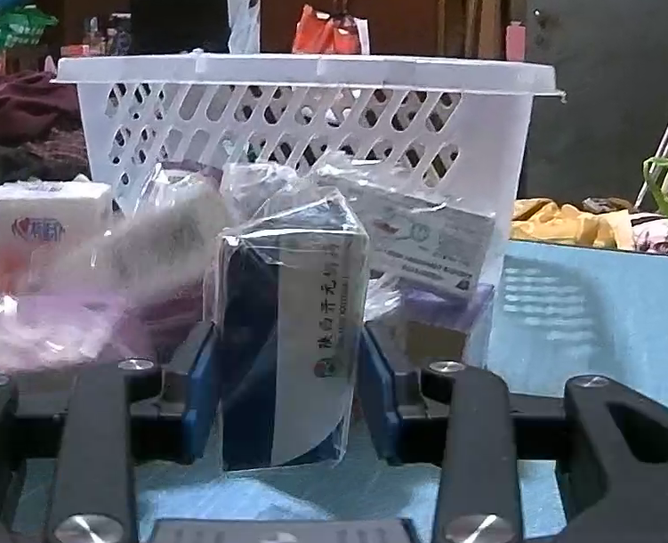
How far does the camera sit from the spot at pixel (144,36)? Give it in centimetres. The camera is 317.5 centimetres from the spot at pixel (144,36).
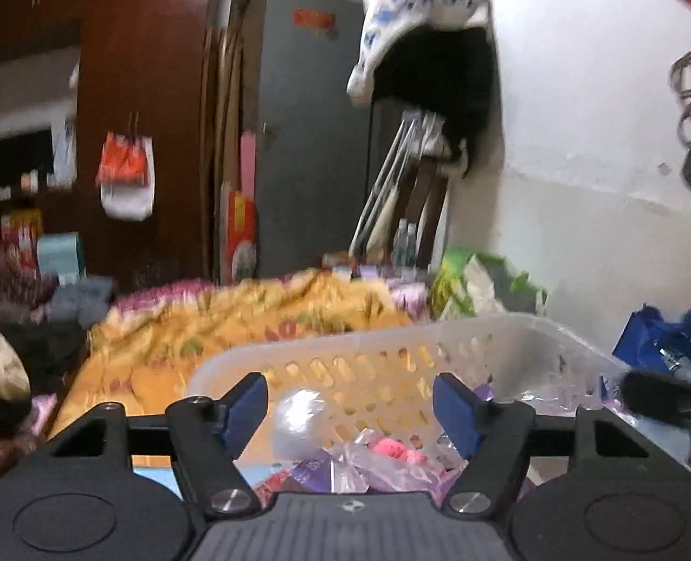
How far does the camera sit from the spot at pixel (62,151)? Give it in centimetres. The camera is 211.2 centimetres from the spot at pixel (62,151).
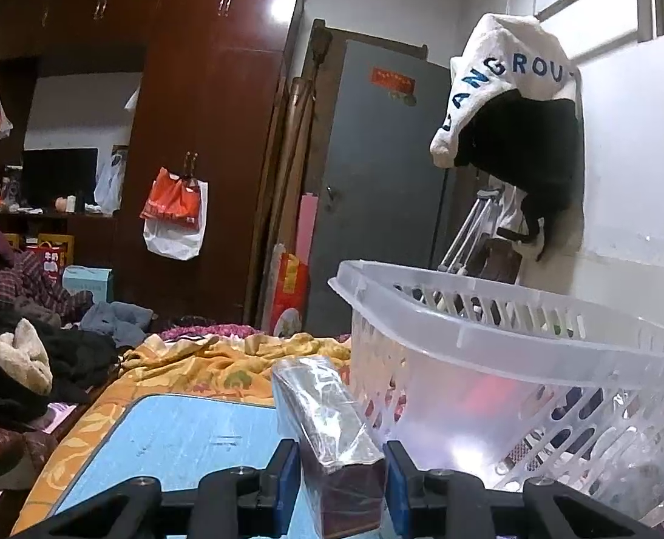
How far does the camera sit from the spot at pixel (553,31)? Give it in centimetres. The camera is 150.6 centimetres from the spot at pixel (553,31).
